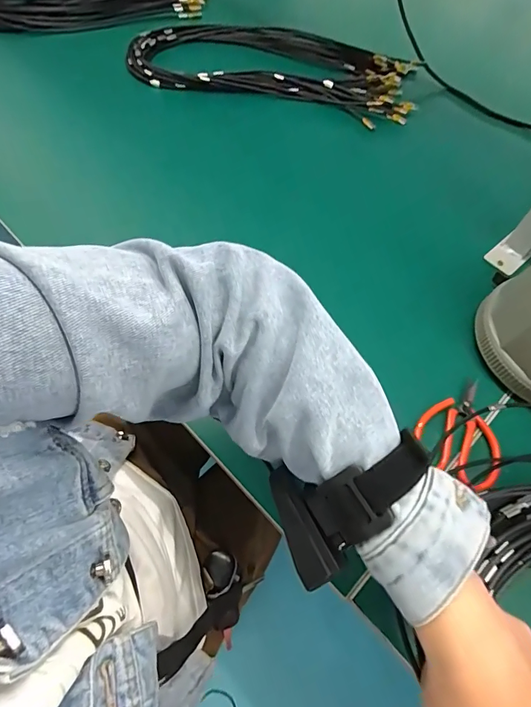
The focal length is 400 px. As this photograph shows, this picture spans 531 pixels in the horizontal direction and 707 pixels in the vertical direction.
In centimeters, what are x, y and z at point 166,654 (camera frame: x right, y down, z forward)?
(-8.5, 25.6, 33.6)

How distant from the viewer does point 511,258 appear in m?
0.508

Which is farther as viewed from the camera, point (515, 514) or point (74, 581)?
point (515, 514)

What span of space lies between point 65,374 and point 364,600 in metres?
0.295

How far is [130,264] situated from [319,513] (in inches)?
6.94

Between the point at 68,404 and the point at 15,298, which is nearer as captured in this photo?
the point at 15,298

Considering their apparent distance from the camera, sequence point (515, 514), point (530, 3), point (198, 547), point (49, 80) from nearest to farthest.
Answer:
1. point (515, 514)
2. point (198, 547)
3. point (49, 80)
4. point (530, 3)

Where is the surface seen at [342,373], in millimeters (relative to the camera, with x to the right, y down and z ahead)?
(42, 11, 215)

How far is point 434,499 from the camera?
20.4 centimetres

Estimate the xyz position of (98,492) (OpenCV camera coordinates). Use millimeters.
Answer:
(-102, 85, 242)

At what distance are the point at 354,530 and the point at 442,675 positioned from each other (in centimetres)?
7.6

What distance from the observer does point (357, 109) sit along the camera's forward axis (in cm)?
65.8

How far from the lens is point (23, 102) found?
944mm

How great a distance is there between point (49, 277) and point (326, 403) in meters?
0.142

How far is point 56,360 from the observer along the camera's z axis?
0.166m

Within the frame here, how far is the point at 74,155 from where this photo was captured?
3.594 ft

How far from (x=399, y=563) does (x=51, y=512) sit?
17.6 cm

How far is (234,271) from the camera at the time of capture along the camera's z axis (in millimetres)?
226

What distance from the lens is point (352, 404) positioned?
218mm

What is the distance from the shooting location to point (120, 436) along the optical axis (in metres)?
0.504

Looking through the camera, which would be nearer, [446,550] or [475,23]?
[446,550]

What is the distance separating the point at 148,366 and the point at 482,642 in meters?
0.209

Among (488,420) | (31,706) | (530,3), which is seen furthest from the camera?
(530,3)
